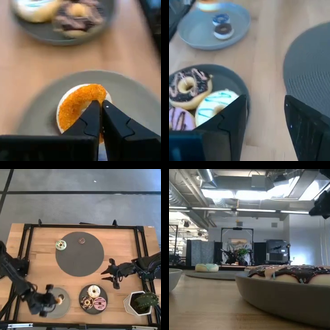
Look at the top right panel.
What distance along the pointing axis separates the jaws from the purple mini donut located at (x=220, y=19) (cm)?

32.2

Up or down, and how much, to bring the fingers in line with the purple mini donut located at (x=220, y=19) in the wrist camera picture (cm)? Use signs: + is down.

-7.1

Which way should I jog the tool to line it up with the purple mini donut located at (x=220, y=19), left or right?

left

